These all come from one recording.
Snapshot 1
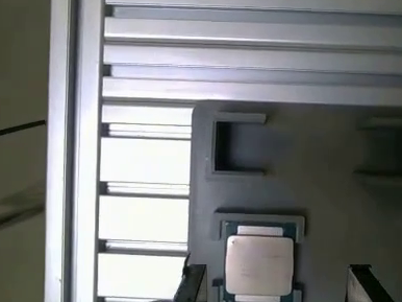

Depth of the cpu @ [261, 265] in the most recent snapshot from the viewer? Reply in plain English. Seen from the camera, the cpu @ [261, 265] in the most recent snapshot lies at a depth of 255 millimetres.
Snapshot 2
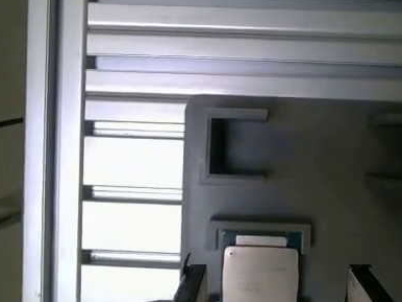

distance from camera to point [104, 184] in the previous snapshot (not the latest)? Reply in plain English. Point [104, 184] in the previous snapshot (not the latest) has a depth from the camera of 291 millimetres.
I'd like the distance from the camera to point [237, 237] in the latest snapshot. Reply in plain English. Point [237, 237] in the latest snapshot has a depth from the camera of 231 millimetres.
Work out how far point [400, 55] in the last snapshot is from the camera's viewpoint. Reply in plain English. The photo places point [400, 55] in the last snapshot at a depth of 235 millimetres.
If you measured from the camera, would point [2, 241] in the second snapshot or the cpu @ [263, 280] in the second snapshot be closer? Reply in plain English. For point [2, 241] in the second snapshot versus the cpu @ [263, 280] in the second snapshot, closer to the camera is the cpu @ [263, 280] in the second snapshot.
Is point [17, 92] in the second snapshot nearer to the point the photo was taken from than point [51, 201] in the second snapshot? no
